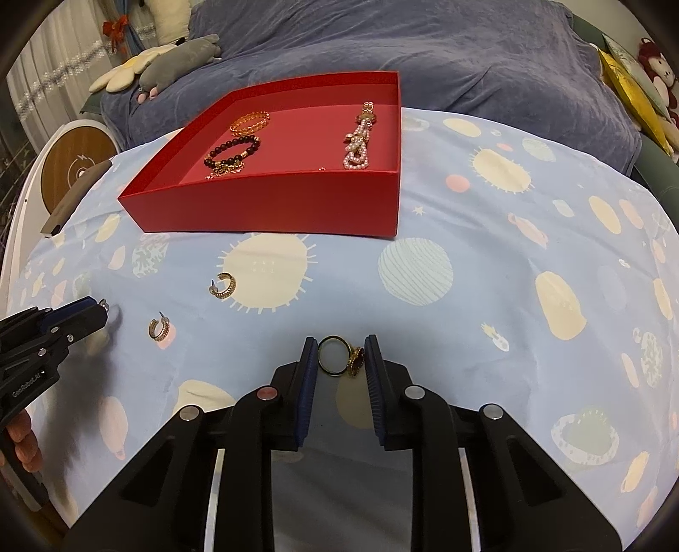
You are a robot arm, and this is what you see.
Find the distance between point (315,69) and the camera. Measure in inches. Looks like 22.4 in.
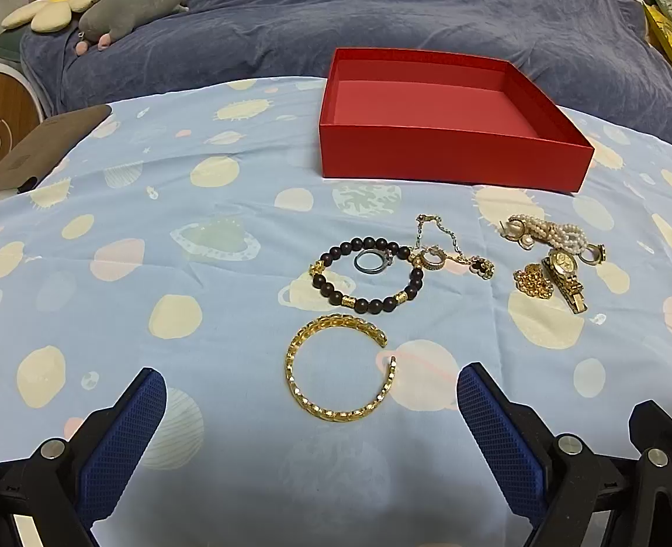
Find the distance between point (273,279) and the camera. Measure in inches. Looks like 8.8 in.
